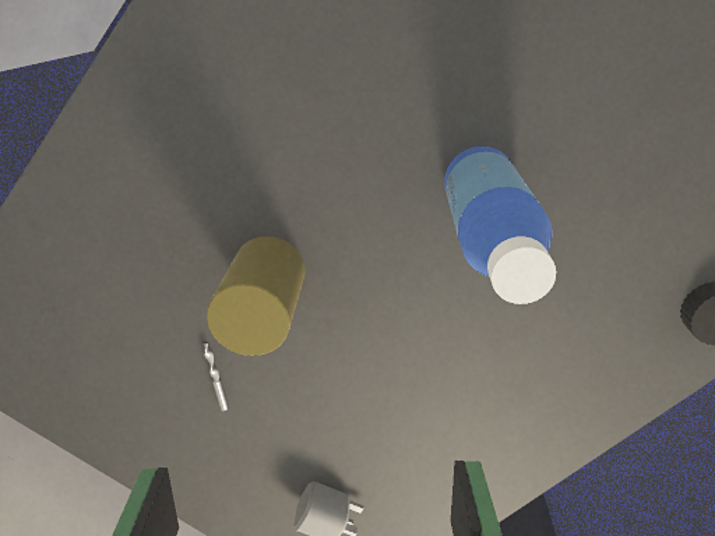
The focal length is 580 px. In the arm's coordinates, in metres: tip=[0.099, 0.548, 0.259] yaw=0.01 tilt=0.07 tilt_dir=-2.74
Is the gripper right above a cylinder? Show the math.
Cylinder: pixel (257, 296)
Where the gripper would land: (364, 152)
Error right in the picture ≈ -0.066 m
Error up in the picture ≈ -0.071 m
Picture right, in the arm's axes = (cos(yaw), sin(yaw)) = (cos(0.01), sin(0.01)) = (1.000, 0.010)
Picture up, in the arm's axes = (-sin(yaw), cos(yaw)) = (-0.010, 1.000)
Move = error right × picture right + error up × picture up = -0.066 × (1.000, 0.010) + (-0.071) × (-0.010, 1.000) = (-0.065, -0.072) m
Target = tip + move = (0.099, 0.548) + (-0.065, -0.072) = (0.034, 0.476) m
Length of the move = √((-0.065)² + (-0.072)²) = 0.097 m
Lined up (within 0.02 m)? 0.097 ≥ 0.02, so no
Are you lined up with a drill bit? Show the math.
Drill bit: pixel (217, 378)
Where the gripper would land: (364, 152)
Error right in the picture ≈ -0.127 m
Error up in the picture ≈ -0.192 m
Picture right, in the arm's axes = (cos(yaw), sin(yaw)) = (cos(0.01), sin(0.01)) = (1.000, 0.010)
Picture up, in the arm's axes = (-sin(yaw), cos(yaw)) = (-0.010, 1.000)
Move = error right × picture right + error up × picture up = -0.127 × (1.000, 0.010) + (-0.192) × (-0.010, 1.000) = (-0.125, -0.193) m
Target = tip + move = (0.099, 0.548) + (-0.125, -0.193) = (-0.026, 0.355) m
Length of the move = √((-0.125)² + (-0.193)²) = 0.230 m
Lined up (within 0.02 m)? 0.230 ≥ 0.02, so no
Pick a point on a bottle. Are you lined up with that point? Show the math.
Bottle: pixel (500, 225)
Where the gripper would land: (364, 152)
Error right in the picture ≈ 0.073 m
Error up in the picture ≈ -0.005 m
Picture right, in the arm's axes = (cos(yaw), sin(yaw)) = (cos(0.01), sin(0.01)) = (1.000, 0.010)
Picture up, in the arm's axes = (-sin(yaw), cos(yaw)) = (-0.010, 1.000)
Move = error right × picture right + error up × picture up = 0.073 × (1.000, 0.010) + (-0.005) × (-0.010, 1.000) = (0.073, -0.004) m
Target = tip + move = (0.099, 0.548) + (0.073, -0.004) = (0.172, 0.544) m
Length of the move = √(0.073² + (-0.004)²) = 0.073 m
Lined up (within 0.02 m)? 0.073 ≥ 0.02, so no
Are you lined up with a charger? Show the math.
Charger: pixel (324, 511)
Where the gripper would land: (364, 152)
Error right in the picture ≈ -0.038 m
Error up in the picture ≈ -0.314 m
Picture right, in the arm's axes = (cos(yaw), sin(yaw)) = (cos(0.01), sin(0.01)) = (1.000, 0.010)
Picture up, in the arm's axes = (-sin(yaw), cos(yaw)) = (-0.010, 1.000)
Move = error right × picture right + error up × picture up = -0.038 × (1.000, 0.010) + (-0.314) × (-0.010, 1.000) = (-0.035, -0.314) m
Target = tip + move = (0.099, 0.548) + (-0.035, -0.314) = (0.064, 0.234) m
Length of the move = √((-0.035)² + (-0.314)²) = 0.316 m
Lined up (within 0.02 m)? 0.316 ≥ 0.02, so no
